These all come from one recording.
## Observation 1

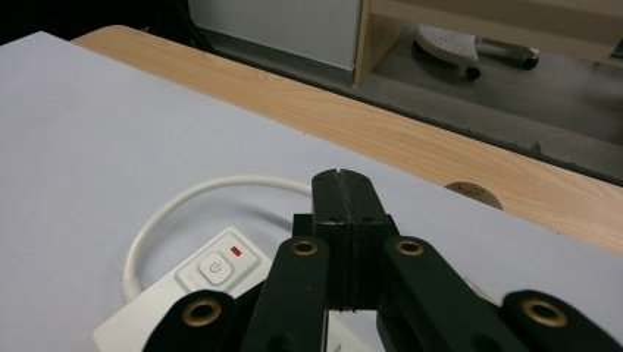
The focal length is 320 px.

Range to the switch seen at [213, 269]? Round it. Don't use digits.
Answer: Seventeen centimetres
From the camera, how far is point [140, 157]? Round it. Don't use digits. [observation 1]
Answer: Twenty-six centimetres
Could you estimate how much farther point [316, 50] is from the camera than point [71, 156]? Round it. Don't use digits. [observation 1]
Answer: One hundred seventeen centimetres
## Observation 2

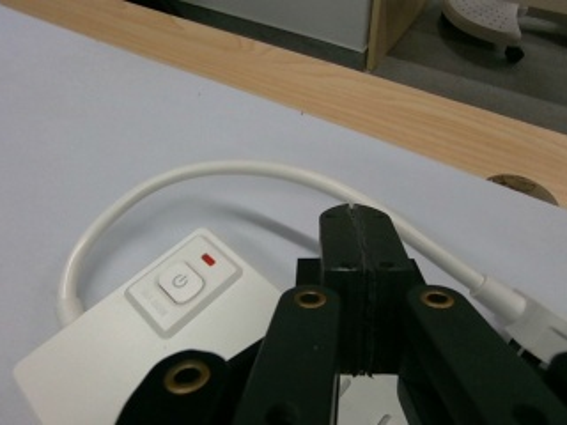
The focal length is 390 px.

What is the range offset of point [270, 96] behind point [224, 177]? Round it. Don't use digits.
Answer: Eight centimetres
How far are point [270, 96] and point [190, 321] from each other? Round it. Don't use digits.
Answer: Twenty-one centimetres
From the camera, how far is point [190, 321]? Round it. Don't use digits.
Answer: Fifteen centimetres
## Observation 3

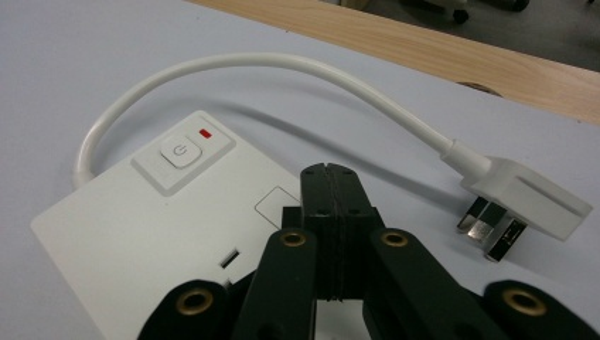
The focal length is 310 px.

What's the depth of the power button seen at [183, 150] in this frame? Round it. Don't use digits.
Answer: Thirteen centimetres
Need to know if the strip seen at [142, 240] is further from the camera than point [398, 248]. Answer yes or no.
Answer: Yes
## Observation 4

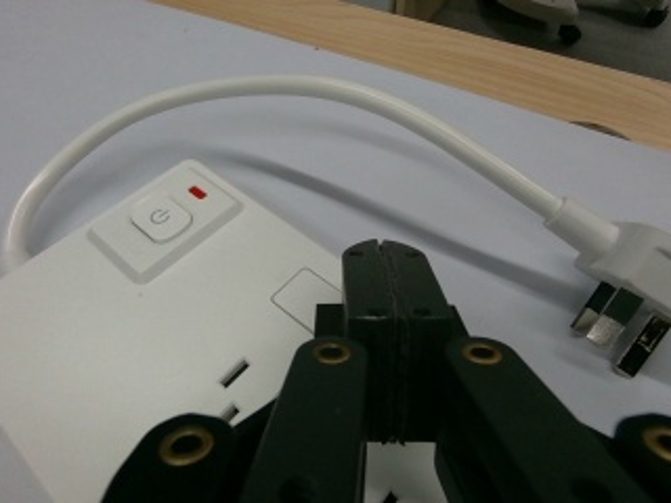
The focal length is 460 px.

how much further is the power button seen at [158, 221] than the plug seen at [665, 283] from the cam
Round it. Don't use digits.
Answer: Two centimetres
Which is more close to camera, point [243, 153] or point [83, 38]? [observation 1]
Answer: Point [243, 153]
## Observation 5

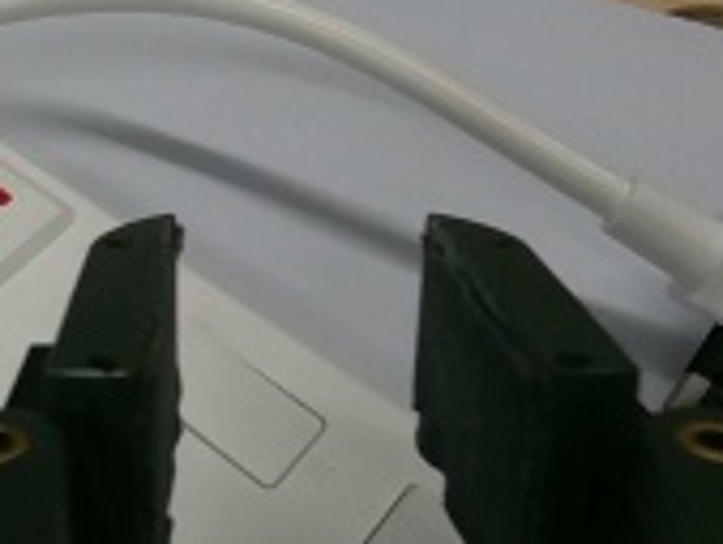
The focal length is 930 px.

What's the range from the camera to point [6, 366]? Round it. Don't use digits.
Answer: Fourteen centimetres
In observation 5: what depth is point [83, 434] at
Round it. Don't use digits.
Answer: Seven centimetres
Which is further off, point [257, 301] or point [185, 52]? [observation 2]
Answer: Point [185, 52]
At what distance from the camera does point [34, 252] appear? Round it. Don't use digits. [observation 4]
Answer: Sixteen centimetres
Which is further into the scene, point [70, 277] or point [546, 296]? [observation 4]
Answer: Point [546, 296]
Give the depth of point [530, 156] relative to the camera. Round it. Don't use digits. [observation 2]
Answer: Twenty-five centimetres
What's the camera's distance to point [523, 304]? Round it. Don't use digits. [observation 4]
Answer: Fifteen centimetres
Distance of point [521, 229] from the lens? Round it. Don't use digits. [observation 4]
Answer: Seventeen centimetres
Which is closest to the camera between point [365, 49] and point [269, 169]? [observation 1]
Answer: Point [269, 169]
